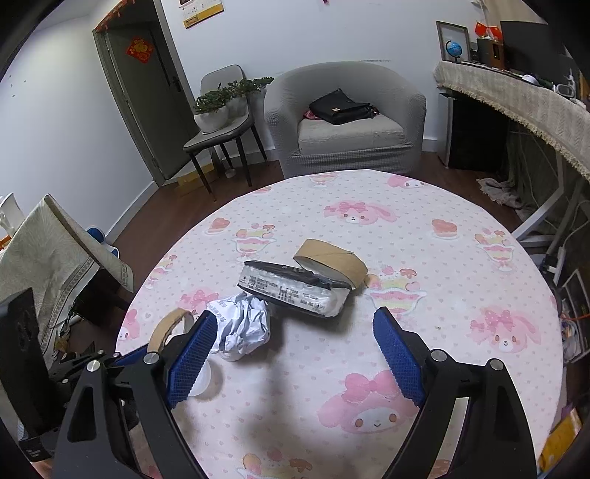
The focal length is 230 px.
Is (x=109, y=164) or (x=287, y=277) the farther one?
(x=109, y=164)

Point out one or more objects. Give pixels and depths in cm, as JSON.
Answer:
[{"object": "paper ball", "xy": [243, 324], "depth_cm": 14.5}, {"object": "packet", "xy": [295, 291], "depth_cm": 14.2}]

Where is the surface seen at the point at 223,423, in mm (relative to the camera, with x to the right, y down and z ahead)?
(-55, 134, 129)

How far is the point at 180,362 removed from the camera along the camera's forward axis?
6.9 centimetres

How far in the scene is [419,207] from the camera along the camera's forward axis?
9.40 inches

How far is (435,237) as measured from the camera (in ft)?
0.67

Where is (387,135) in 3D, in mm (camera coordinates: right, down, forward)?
(397, -488, 828)

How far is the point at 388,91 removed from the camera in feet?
2.69

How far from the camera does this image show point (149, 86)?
1547 millimetres

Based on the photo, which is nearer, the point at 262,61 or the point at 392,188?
the point at 392,188

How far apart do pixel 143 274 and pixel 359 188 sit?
4.264 ft

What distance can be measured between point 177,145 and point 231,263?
2.60 metres

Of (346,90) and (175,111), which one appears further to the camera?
(175,111)

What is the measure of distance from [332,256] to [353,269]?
0.02 metres

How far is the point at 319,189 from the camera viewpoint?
30.4 centimetres

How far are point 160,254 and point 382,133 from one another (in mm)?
1349

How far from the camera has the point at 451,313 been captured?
14.8 cm

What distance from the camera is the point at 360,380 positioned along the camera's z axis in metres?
0.14
